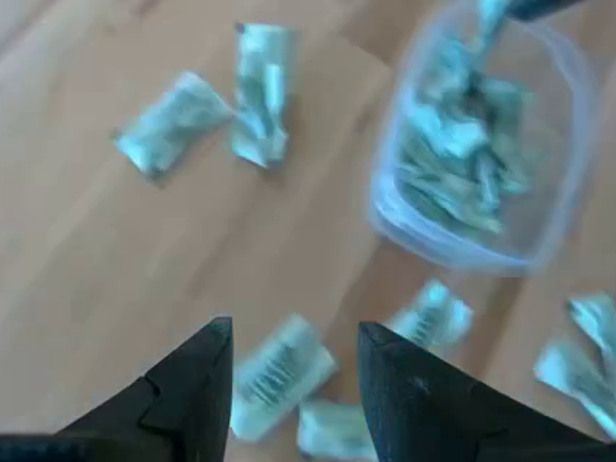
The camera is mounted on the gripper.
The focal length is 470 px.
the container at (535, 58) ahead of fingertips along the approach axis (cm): 24.4
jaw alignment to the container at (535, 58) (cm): 17.6 right, 7.9 up
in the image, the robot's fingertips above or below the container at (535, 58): below
